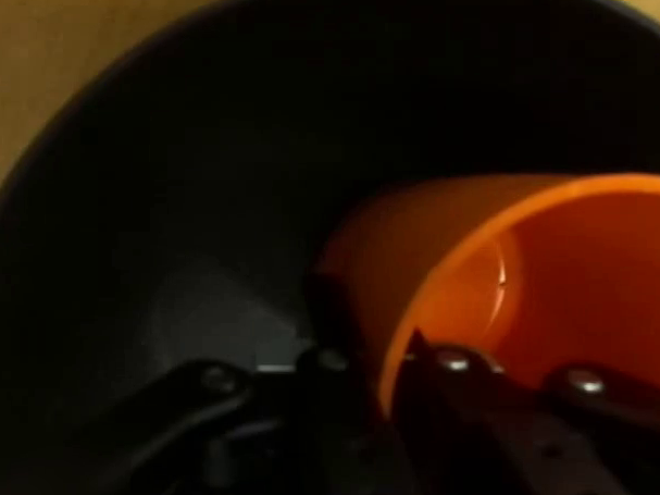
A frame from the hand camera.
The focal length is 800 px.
How far off is the red cup at (595, 295) from whoever took this picture?
Answer: 20.2 centimeters
Quick one: depth of pixel (409, 316)?
Answer: 13.9 centimeters
Guess how far pixel (150, 452) is from the lens.
Answer: 10.1 centimeters
Work out whether pixel (213, 331) or pixel (389, 252) is the more distant one.
Answer: pixel (213, 331)
What's the distance between pixel (213, 331) and the red cup at (595, 295)?
Answer: 9.2 centimeters
